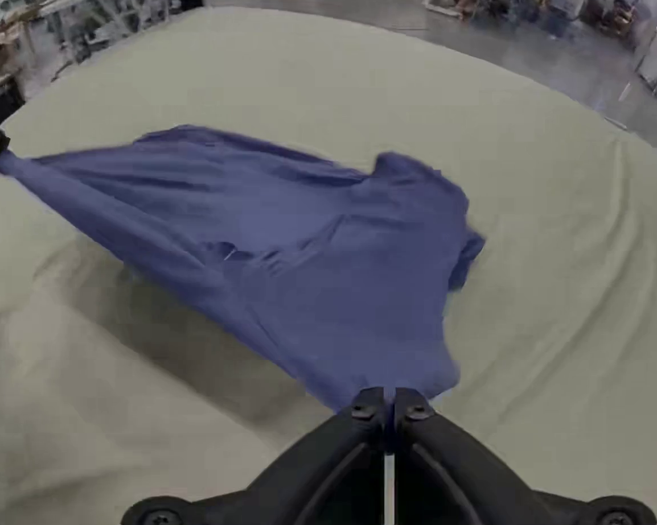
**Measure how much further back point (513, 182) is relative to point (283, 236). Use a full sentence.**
Point (513, 182) is farther from the camera than point (283, 236) by 11.2 cm.

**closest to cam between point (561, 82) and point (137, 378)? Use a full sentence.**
Between point (561, 82) and point (137, 378), the one that comes first in depth is point (137, 378).

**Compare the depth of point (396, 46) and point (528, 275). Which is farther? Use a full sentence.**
Comparing point (396, 46) with point (528, 275), the object at greater depth is point (396, 46).

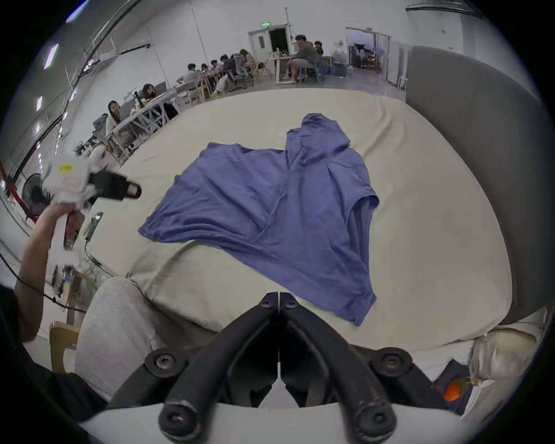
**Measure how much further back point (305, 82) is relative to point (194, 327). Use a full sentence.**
Point (305, 82) is farther from the camera than point (194, 327) by 292.1 cm.

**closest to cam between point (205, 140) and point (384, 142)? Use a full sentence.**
Between point (205, 140) and point (384, 142), the one that comes first in depth is point (384, 142).

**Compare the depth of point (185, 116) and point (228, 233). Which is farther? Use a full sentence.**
Comparing point (185, 116) with point (228, 233), the object at greater depth is point (185, 116).

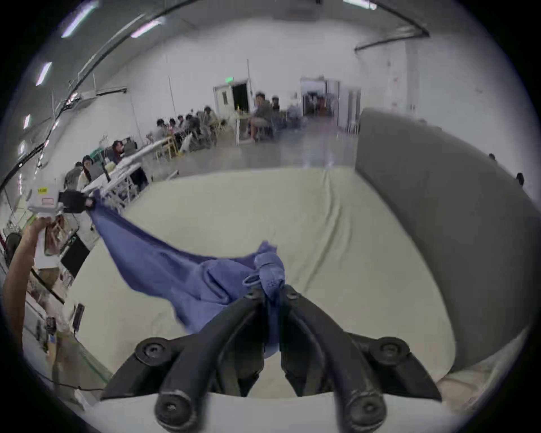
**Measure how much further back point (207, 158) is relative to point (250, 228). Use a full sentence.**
Point (207, 158) is farther from the camera than point (250, 228) by 269.8 cm.

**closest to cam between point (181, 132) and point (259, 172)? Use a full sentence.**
Between point (181, 132) and point (259, 172), the one that comes first in depth is point (259, 172).

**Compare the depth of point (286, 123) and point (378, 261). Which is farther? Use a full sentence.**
Comparing point (286, 123) with point (378, 261), the object at greater depth is point (286, 123).

